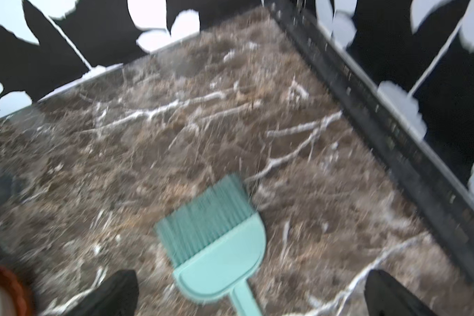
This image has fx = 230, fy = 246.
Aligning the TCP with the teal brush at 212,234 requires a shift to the left.
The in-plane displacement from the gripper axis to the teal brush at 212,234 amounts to 5 centimetres to the left and 14 centimetres down.
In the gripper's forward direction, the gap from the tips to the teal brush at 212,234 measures 16 centimetres.
